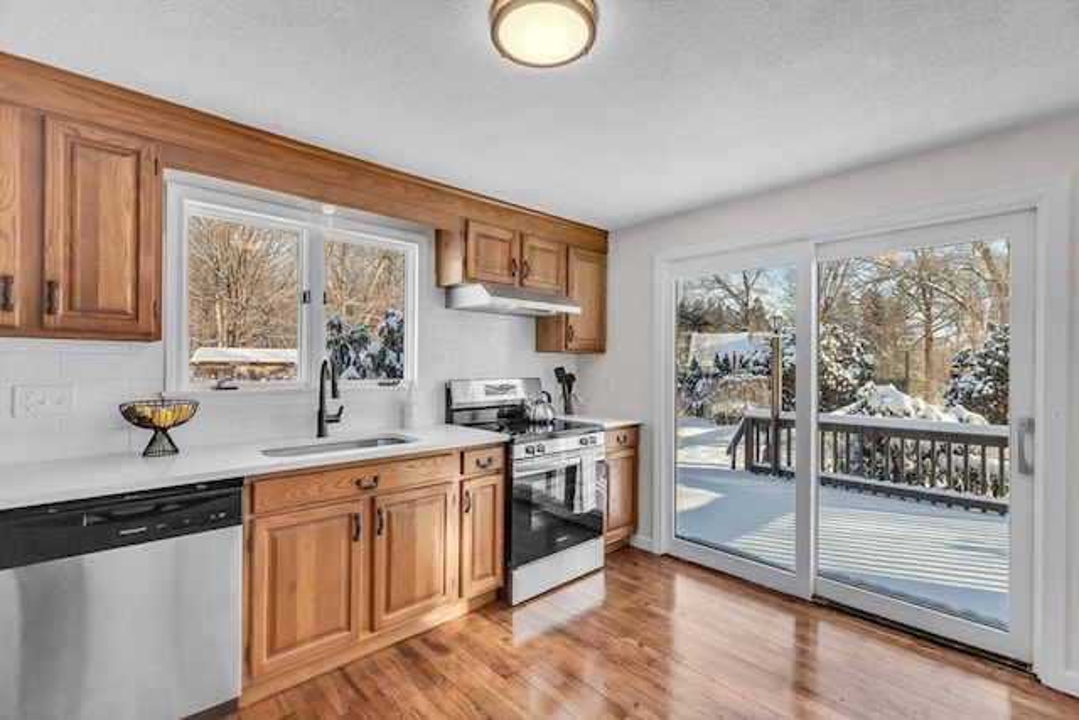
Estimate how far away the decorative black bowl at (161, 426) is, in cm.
214.5
